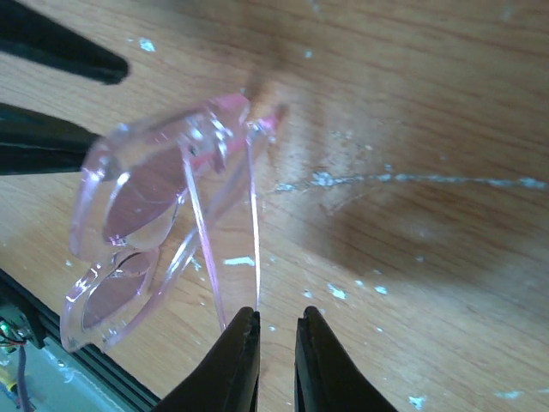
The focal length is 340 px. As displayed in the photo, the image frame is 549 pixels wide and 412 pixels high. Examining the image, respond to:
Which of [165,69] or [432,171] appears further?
[165,69]

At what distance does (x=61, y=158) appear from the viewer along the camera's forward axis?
0.070 metres

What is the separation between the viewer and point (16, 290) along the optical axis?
0.333 meters

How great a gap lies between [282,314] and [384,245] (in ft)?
0.185

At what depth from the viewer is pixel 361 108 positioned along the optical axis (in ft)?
0.260

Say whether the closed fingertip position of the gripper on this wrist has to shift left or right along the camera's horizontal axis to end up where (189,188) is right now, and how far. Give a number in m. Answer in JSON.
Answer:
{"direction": "left", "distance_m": 0.032}

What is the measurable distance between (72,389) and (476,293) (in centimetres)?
44.9

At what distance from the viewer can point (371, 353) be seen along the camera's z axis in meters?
0.115

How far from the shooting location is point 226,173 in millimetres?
111

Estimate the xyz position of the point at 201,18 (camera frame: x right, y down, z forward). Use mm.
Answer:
(-20, -50, 90)

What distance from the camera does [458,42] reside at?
0.064m

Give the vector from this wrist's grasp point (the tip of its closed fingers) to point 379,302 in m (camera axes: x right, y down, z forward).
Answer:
(0.031, -0.002, 0.008)

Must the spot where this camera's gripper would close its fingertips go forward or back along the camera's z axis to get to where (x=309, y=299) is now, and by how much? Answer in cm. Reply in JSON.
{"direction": "forward", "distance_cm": 2.3}

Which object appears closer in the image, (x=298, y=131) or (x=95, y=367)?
(x=298, y=131)

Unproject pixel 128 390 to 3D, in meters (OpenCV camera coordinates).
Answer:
(-0.124, 0.159, 0.283)

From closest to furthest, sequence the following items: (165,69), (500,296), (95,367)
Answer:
(500,296)
(165,69)
(95,367)

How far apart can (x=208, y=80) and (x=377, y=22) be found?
50mm

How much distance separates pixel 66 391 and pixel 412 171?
488 mm

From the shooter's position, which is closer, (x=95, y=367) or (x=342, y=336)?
(x=342, y=336)

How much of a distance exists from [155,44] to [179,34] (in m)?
0.011

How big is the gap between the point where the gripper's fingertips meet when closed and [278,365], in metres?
0.066

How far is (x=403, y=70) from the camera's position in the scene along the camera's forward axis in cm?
7.1

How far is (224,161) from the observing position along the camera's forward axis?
0.108 metres

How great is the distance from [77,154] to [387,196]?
2.94 inches

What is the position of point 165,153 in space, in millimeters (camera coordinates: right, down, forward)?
(-36, -17, 112)

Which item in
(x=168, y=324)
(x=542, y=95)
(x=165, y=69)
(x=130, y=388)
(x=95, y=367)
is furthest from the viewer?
(x=95, y=367)

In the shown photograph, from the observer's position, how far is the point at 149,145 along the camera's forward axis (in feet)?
0.361
